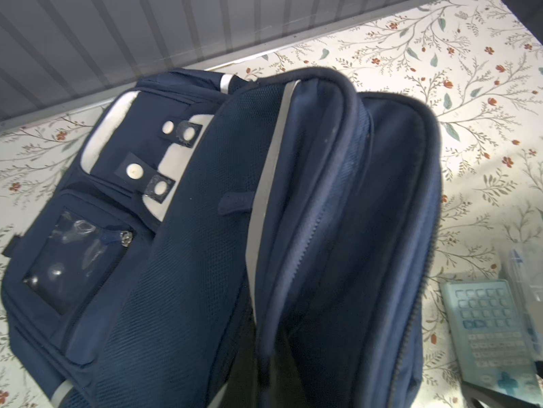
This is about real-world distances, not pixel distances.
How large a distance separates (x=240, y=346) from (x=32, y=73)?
48.6cm

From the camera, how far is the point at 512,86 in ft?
1.35

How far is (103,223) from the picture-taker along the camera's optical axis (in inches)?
9.57

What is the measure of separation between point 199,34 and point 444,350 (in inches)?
21.79

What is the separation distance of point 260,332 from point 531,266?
43.5 centimetres

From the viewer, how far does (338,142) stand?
81mm

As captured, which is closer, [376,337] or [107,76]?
[376,337]

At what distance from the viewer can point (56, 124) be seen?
0.35 meters

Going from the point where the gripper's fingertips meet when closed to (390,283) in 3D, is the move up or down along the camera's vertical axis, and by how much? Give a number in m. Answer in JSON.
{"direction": "up", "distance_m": 0.028}

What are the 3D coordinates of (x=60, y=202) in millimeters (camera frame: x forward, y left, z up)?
(259, 250, 2)

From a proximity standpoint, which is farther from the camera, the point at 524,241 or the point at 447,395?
the point at 524,241

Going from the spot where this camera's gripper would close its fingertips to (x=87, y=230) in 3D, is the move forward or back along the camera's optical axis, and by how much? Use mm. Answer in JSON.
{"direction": "forward", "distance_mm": 147}

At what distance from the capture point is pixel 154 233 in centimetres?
24.3

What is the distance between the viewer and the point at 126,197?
251 mm

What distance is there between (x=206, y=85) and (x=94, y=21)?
17.4 centimetres

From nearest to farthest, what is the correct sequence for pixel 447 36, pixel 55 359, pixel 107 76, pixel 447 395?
pixel 55 359
pixel 447 395
pixel 107 76
pixel 447 36

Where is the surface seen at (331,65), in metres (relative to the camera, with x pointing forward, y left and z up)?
(0.409, -0.106, 0.229)

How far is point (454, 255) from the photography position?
32.4 centimetres

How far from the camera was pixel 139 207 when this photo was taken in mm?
247

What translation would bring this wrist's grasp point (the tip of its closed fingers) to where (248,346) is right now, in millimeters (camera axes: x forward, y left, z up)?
(-19, 3, 6)

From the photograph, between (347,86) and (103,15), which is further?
(103,15)

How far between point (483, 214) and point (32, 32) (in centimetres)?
66.5

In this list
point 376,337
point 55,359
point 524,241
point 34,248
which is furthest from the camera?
point 524,241

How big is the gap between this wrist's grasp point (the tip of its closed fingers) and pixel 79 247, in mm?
245

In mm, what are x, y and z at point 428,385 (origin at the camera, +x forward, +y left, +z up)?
(277, -184, -199)

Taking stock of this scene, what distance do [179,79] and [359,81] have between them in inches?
11.68

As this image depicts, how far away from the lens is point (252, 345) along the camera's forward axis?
0.07 m
